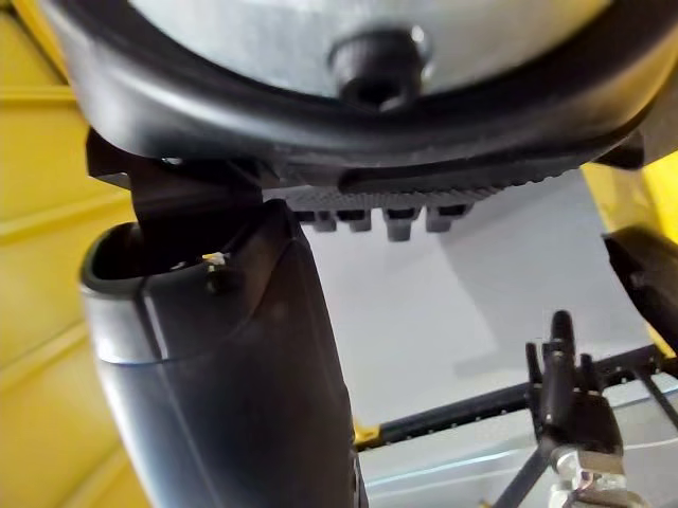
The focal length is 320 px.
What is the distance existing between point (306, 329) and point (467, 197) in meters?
0.050

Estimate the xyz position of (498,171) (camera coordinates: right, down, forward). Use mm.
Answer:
(30, -17, 62)

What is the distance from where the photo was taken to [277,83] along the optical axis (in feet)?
0.171

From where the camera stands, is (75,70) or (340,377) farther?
(340,377)

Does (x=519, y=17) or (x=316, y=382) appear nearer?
(x=519, y=17)

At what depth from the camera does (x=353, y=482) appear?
95mm

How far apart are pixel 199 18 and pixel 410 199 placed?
54mm

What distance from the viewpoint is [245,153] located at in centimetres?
5.7

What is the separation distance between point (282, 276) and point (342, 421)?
4.3 cm

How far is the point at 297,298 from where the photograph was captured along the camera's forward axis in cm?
7.2

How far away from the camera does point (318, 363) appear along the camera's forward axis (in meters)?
0.077

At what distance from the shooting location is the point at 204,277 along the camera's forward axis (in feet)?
0.185

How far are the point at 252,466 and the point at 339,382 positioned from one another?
0.091ft

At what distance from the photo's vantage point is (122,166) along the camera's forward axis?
0.065 meters

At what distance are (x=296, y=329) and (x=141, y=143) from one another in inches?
1.84

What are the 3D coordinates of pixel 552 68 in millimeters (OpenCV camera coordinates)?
(31, -28, 48)

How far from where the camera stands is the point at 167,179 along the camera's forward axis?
0.065 metres

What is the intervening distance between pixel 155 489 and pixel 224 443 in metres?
0.022

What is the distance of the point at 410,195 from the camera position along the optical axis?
7.6cm

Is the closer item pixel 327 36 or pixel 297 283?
pixel 327 36

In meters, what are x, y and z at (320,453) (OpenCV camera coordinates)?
(-0.006, 0.047, 0.077)
